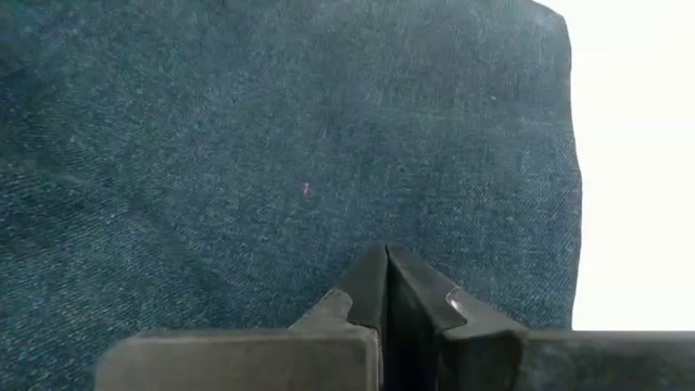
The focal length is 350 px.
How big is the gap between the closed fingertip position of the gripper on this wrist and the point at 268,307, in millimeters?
45

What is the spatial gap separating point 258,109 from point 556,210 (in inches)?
5.21

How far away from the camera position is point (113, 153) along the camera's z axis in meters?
0.136

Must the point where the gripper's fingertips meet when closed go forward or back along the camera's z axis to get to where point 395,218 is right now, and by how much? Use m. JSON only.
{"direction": "forward", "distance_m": 0.033}

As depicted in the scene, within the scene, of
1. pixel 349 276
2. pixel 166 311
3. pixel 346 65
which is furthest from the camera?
pixel 346 65

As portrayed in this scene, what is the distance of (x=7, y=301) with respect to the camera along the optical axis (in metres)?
0.113

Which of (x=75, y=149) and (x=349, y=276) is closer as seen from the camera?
(x=349, y=276)

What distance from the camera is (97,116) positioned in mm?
139

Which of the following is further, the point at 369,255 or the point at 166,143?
the point at 166,143

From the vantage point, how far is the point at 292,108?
6.14 inches

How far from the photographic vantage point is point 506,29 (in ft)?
0.610

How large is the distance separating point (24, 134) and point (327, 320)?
14.5cm

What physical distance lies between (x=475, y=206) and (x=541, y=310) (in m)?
0.045

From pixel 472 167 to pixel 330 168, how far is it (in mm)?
62

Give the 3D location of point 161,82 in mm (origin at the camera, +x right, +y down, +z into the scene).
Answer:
(-80, -49, 147)

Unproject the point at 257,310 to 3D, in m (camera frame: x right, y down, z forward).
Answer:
(-0.032, 0.039, 0.122)

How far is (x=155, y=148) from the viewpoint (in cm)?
13.9

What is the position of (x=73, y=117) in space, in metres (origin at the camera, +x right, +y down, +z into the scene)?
(-0.109, -0.032, 0.137)

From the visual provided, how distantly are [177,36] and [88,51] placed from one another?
1.40 inches

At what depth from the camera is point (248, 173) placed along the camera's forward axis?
0.142 metres

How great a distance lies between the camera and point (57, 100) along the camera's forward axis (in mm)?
137

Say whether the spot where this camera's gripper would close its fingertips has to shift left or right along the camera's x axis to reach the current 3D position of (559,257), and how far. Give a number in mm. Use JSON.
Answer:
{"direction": "right", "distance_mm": 70}

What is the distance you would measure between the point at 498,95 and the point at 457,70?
0.024 metres

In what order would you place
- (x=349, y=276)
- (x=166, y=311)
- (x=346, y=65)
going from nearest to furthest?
(x=349, y=276), (x=166, y=311), (x=346, y=65)

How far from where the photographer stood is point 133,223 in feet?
0.424

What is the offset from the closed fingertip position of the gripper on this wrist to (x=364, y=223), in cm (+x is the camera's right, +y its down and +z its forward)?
(-0.5, -0.9, 3.1)
